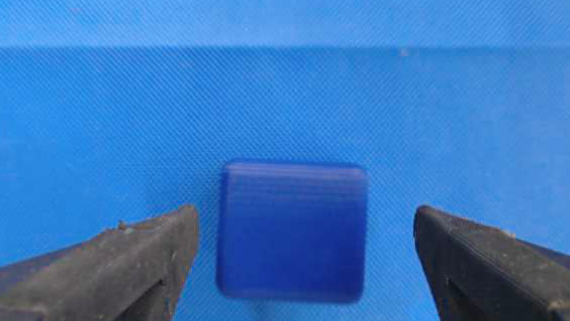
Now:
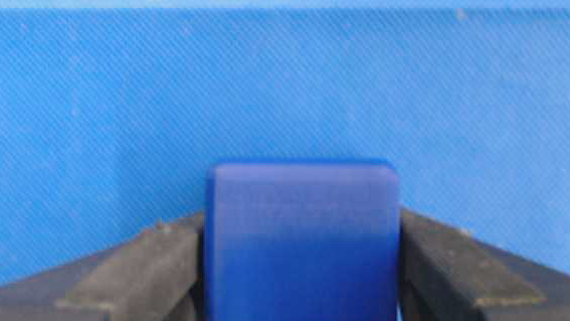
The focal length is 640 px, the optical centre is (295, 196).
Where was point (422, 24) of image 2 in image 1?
[375, 59]
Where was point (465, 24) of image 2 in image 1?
[408, 59]
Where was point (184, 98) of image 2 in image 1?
[186, 117]
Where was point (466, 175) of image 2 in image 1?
[412, 178]
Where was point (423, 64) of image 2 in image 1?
[376, 91]
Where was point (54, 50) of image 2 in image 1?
[82, 79]
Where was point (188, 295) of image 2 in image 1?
on the gripper
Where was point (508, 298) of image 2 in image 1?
on the gripper
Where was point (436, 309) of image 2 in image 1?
on the gripper
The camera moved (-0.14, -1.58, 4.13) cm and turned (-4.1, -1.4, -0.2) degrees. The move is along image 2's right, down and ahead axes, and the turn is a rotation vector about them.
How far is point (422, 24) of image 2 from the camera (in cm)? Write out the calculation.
In image 1: (375, 59)
Lens distortion: small
Corrected for the turn = (375, 59) rotated by (4.1, 1.4, 0.2) degrees = (393, 10)
Parallax in x = 393 - 422 = -29 px
Pixels from centre = 393 - 295 = 98 px
Depth = (focal length * move right - pixels from centre * move ahead) / parallax = (640 * (-0.14) - 98 * 4.13) / (-29) = (-89.6 - 404.74) / (-29) = -494.34 / (-29) = 17.0 cm
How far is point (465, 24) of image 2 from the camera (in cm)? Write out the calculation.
In image 1: (408, 59)
Lens distortion: small
Corrected for the turn = (408, 59) rotated by (4.1, 1.4, 0.2) degrees = (427, 10)
Parallax in x = 427 - 465 = -38 px
Pixels from centre = 427 - 295 = 132 px
Depth = (focal length * move right - pixels from centre * move ahead) / parallax = (640 * (-0.14) - 132 * 4.13) / (-38) = (-89.6 - 545.16) / (-38) = -634.76 / (-38) = 16.7 cm
